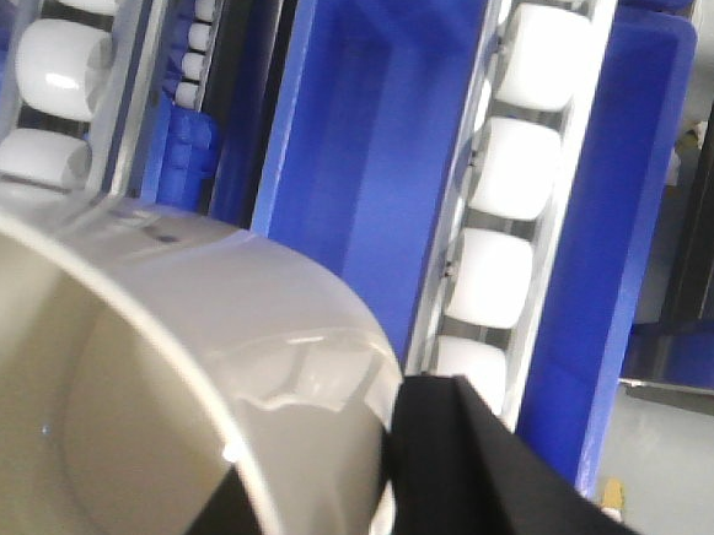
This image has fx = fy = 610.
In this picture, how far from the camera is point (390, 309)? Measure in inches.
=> Around 25.7 in.
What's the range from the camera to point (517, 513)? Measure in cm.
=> Point (517, 513) sits about 7.3 cm away.
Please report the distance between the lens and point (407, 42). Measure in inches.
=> Close to 26.4 in.
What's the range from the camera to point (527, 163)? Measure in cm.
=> It's 19.0 cm away.
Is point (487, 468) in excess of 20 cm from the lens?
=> No.
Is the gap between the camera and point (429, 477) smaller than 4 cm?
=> No.
